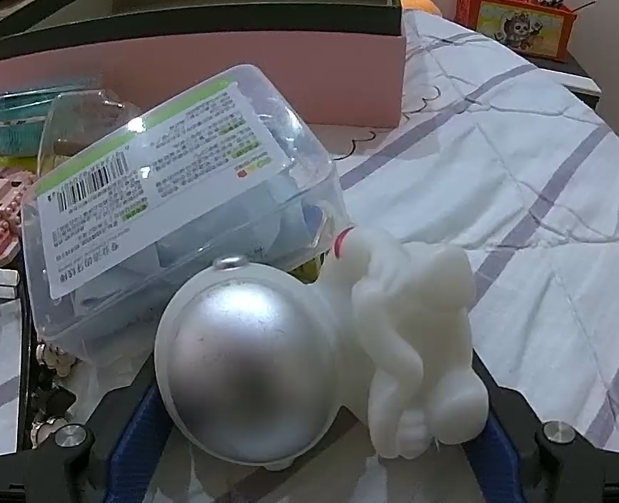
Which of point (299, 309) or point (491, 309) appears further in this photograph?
point (491, 309)

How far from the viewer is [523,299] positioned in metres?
0.13

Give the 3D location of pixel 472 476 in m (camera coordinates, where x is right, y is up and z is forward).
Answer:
(0.039, -0.055, 0.092)

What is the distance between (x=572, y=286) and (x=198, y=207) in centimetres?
12.0

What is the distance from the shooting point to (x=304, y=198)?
106 mm

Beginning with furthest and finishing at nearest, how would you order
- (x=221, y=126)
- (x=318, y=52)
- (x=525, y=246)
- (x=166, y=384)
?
(x=318, y=52)
(x=525, y=246)
(x=221, y=126)
(x=166, y=384)

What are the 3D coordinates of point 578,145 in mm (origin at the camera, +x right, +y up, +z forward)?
(135, 52, 187)

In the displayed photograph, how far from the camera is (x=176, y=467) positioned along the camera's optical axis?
0.10 meters

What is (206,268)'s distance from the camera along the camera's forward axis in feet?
0.33

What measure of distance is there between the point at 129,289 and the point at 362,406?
59mm

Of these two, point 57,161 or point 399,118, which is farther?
point 399,118

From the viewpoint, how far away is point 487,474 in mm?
76

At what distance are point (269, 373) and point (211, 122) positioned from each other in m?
0.07

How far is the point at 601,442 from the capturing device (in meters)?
0.09

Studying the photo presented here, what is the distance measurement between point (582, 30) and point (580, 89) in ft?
1.42

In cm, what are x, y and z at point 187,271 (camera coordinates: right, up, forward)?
(-2.9, -0.5, 10.1)

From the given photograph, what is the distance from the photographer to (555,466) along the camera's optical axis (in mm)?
63

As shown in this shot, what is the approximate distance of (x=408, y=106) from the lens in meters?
0.21

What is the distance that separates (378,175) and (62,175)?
117mm

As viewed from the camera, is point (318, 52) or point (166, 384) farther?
point (318, 52)

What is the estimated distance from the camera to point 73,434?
0.07 metres

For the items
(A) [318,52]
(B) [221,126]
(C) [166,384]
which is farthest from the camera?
(A) [318,52]

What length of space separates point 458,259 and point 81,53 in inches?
8.23
